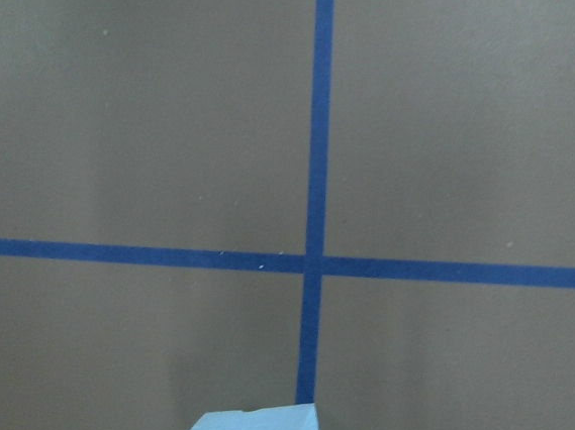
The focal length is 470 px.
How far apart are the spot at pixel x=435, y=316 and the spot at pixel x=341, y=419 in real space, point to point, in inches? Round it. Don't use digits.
Three inches.
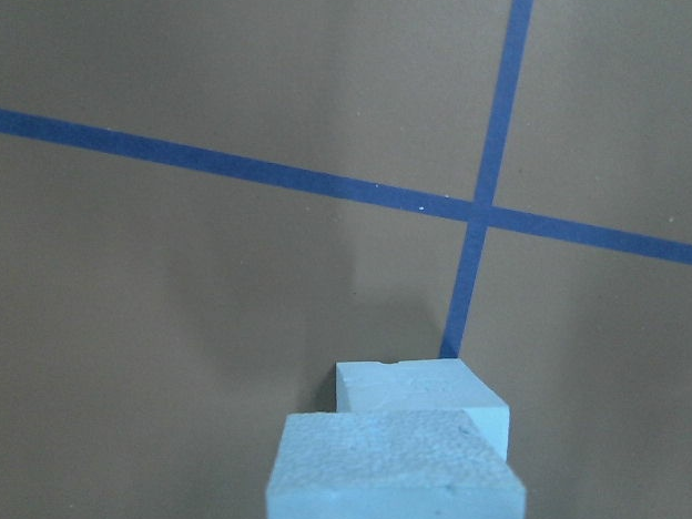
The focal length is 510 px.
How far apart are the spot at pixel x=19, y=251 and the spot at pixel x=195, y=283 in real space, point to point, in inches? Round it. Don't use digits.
Three inches.
